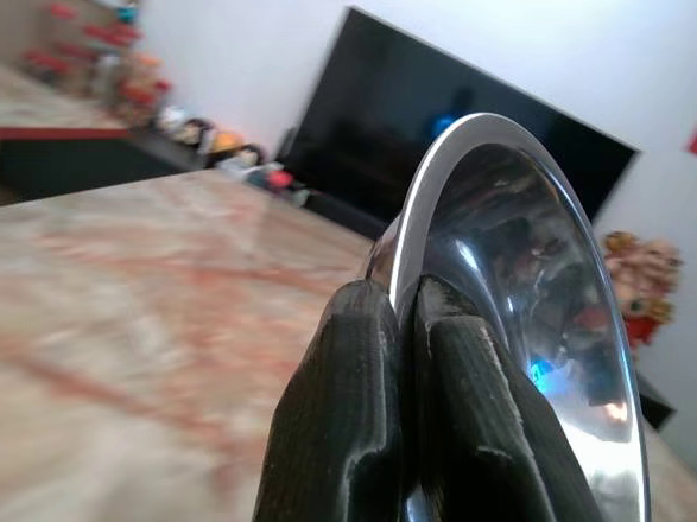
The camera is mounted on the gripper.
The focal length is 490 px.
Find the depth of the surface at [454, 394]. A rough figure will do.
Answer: The surface at [454, 394] sits about 0.06 m away.
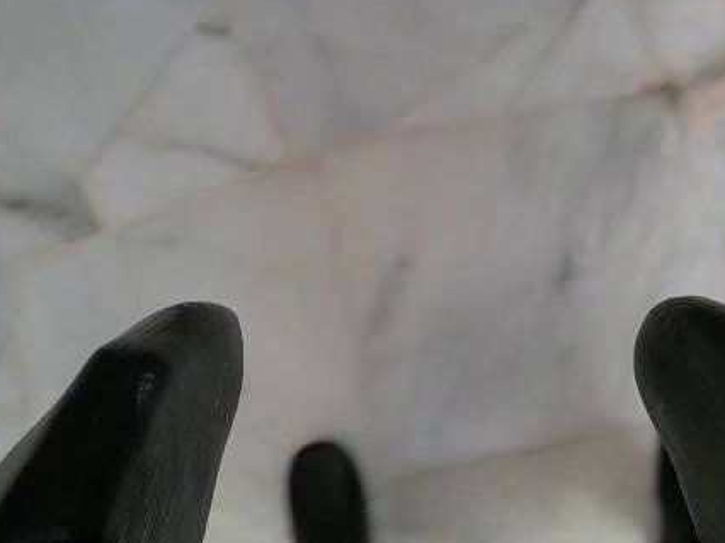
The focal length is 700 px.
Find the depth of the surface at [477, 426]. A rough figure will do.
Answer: The surface at [477, 426] sits about 0.65 m away.
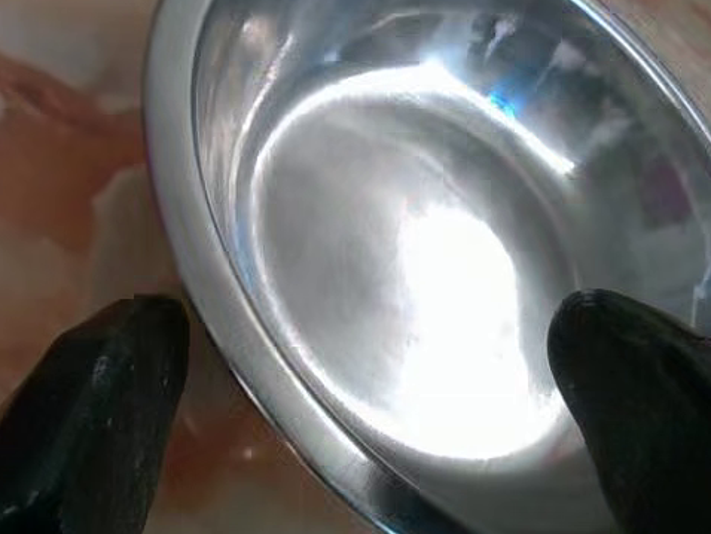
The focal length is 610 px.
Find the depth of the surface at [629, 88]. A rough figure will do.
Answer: The surface at [629, 88] sits about 0.18 m away.
